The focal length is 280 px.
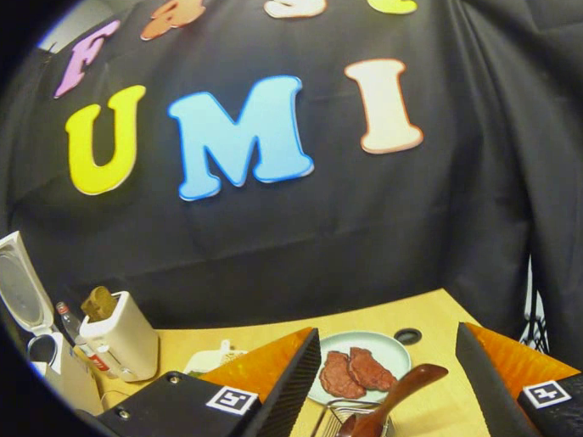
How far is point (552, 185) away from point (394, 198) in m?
0.410

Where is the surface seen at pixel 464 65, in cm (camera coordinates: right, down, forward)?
(47.1, -54.0, 57.8)

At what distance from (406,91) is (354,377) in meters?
0.744

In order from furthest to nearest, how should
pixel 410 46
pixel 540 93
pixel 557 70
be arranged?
1. pixel 410 46
2. pixel 540 93
3. pixel 557 70

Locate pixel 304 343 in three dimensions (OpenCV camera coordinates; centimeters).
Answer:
(0.2, 6.8, 12.1)

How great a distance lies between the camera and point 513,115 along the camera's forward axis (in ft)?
1.560

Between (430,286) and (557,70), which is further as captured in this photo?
(430,286)

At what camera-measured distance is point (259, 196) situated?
0.654 m

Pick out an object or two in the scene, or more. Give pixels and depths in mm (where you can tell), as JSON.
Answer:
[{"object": "wooden spoon", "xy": [383, 409]}, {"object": "pale plate", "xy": [391, 352], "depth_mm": 375}, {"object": "toaster", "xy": [120, 344]}, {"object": "bottle", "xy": [66, 322]}]

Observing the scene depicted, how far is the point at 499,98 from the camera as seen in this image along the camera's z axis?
1.674 feet

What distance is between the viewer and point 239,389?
7.9 centimetres

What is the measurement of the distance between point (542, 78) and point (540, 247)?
1.674 feet

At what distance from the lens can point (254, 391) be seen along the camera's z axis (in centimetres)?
8.0

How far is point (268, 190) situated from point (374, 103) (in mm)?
362

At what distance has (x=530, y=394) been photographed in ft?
0.133

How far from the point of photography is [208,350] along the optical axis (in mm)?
521

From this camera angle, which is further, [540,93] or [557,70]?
[540,93]

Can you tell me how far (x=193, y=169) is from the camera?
25.36 inches
